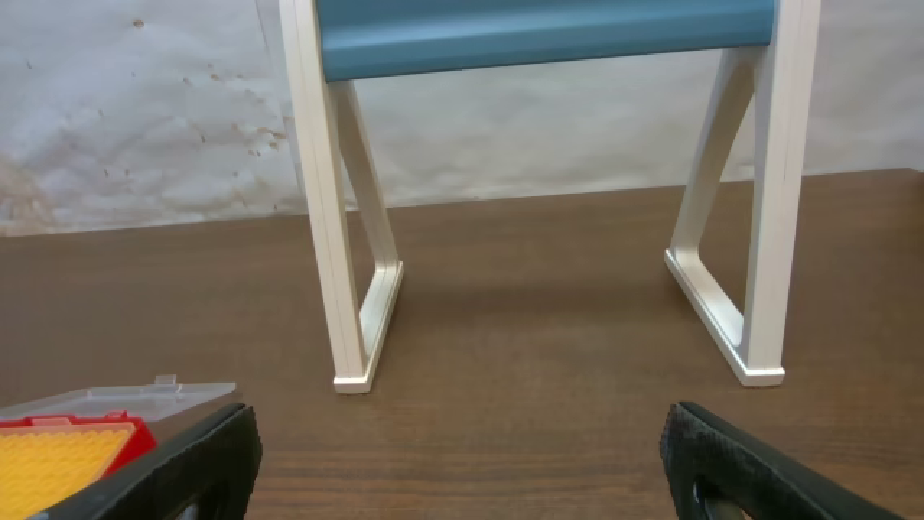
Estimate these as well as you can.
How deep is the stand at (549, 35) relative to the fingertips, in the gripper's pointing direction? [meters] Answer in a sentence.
The remaining forward travel before the fingers are even with the stand at (549, 35) is 0.227 meters.
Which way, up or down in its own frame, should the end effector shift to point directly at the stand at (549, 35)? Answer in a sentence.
In the gripper's own frame, the vertical direction toward the stand at (549, 35) is up.
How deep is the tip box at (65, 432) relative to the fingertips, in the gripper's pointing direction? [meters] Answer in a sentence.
The remaining forward travel before the fingers are even with the tip box at (65, 432) is 0.107 meters.
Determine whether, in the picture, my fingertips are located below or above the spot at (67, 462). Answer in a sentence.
The fingertips appear above the spot at (67, 462) in the picture.
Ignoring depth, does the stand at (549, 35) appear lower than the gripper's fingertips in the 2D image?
No.
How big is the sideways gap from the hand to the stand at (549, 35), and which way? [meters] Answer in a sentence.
The side-to-side move that centers the gripper on the stand at (549, 35) is 0.047 meters right.
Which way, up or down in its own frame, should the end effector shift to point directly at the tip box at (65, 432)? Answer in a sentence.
In gripper coordinates, pointing straight at the tip box at (65, 432) requires the gripper to move down.
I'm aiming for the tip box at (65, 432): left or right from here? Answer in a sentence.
To center on the tip box at (65, 432), the arm must translate left.
